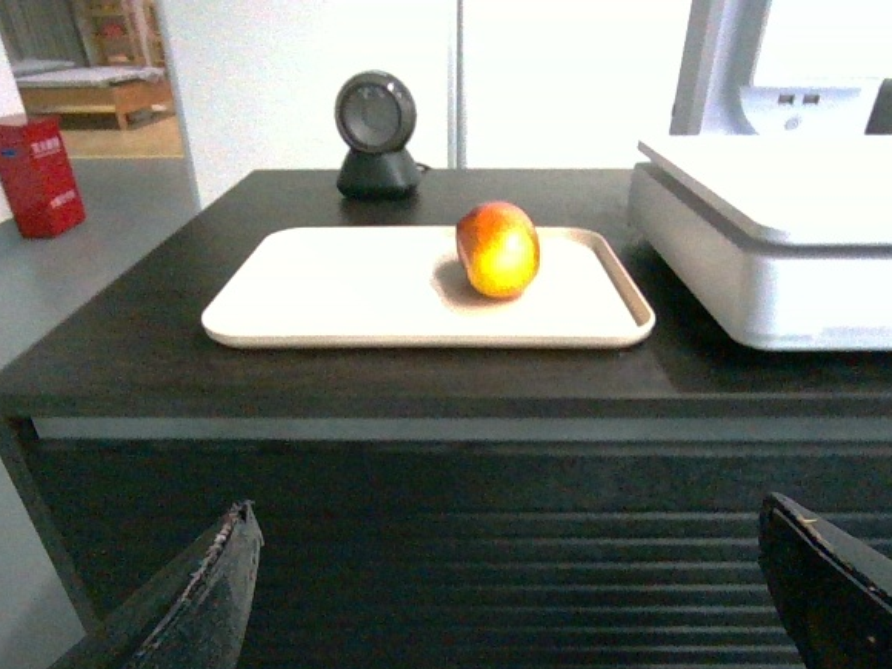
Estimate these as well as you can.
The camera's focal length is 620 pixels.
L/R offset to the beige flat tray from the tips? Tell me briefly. Looks like 8.7cm left.
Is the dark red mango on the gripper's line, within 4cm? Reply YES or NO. NO
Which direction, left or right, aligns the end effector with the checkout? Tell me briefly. Left, no doubt.
